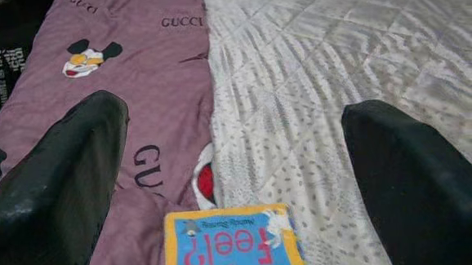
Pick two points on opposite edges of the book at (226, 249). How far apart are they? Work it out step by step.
Physical size ≈ 16.6 cm
Endpoints: (165, 249), (300, 249)
Apparent size = 300 - 165 = 135 px
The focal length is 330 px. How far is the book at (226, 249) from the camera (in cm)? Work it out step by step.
Distance = focal length · physical size / apparent size = 330 · 16.6 / 135 = 40.6 cm
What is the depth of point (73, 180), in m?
0.07
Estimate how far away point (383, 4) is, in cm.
77.5
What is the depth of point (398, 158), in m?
0.07
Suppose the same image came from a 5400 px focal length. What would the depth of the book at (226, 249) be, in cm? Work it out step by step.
Distance = focal length · physical size / apparent size = 5400 · 16.6 / 135 = 664.0 cm
